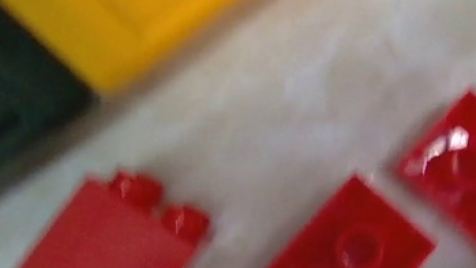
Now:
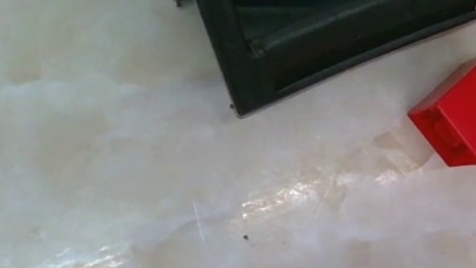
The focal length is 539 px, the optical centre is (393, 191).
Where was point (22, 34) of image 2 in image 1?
out of view
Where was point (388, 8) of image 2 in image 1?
out of view
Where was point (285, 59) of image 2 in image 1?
out of view
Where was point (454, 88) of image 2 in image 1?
out of view
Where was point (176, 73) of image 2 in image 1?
out of view
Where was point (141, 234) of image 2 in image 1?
out of view
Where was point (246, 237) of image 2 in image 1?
out of view
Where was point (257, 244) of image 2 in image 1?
out of view
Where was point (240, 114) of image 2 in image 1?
out of view
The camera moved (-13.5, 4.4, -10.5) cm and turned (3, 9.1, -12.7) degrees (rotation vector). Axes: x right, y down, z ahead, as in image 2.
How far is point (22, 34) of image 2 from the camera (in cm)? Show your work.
Same point in image 1: out of view, so can't triangulate
Estimated depth ≈ 19.2 cm
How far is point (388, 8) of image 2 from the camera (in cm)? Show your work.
Same point in image 1: out of view, so can't triangulate
Estimated depth ≈ 19.4 cm
